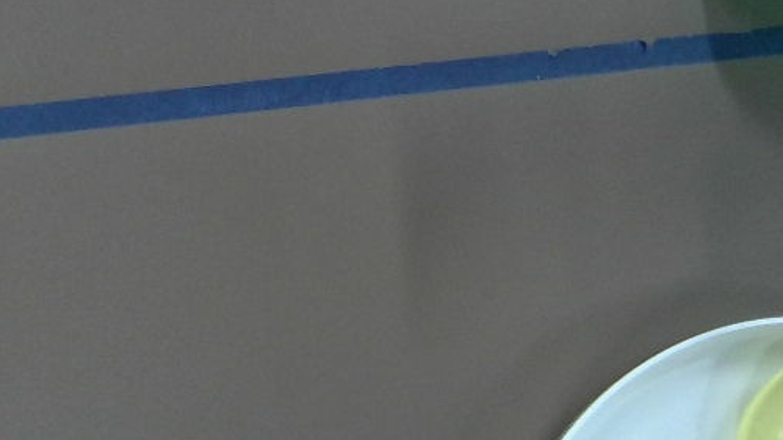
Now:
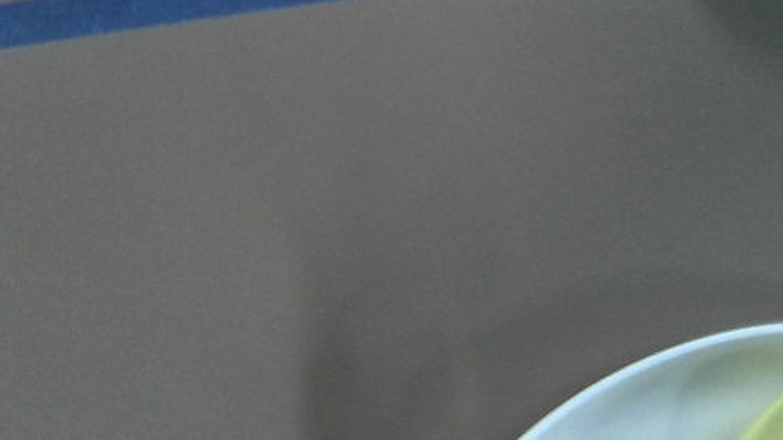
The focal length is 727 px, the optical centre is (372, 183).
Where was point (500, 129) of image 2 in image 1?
[594, 178]
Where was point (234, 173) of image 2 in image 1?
[413, 200]
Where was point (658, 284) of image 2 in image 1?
[699, 289]
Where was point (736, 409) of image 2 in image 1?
[751, 375]
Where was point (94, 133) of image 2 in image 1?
[321, 170]
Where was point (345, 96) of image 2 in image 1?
[490, 151]
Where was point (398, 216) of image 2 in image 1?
[523, 235]
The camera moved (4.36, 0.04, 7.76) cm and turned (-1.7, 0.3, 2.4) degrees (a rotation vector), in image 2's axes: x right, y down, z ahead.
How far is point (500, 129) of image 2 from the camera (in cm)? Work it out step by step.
Match in image 1: (594, 178)
Lens distortion: small
With the camera's turn undone = (594, 178) rotated by (1.7, -0.3, -2.4) degrees = (589, 147)
Disparity in x = 589 - 500 = 89 px
Pixels from centre = 589 - 372 = 217 px
Depth = (focal length * move right - pixels from centre * move ahead) / disparity = (727 * 4.36 - 217 * 7.76) / 89 = (3169.72 - 1683.92) / 89 = 1485.8 / 89 = 16.7 cm
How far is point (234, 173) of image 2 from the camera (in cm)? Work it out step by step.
Match in image 1: (413, 200)
Lens distortion: small
With the camera's turn undone = (413, 200) rotated by (1.7, -0.3, -2.4) degrees = (409, 177)
Disparity in x = 409 - 234 = 175 px
Pixels from centre = 409 - 372 = 37 px
Depth = (focal length * move right - pixels from centre * move ahead) / disparity = (727 * 4.36 - 37 * 7.76) / 175 = (3169.72 - 287.12) / 175 = 2882.6 / 175 = 16.5 cm
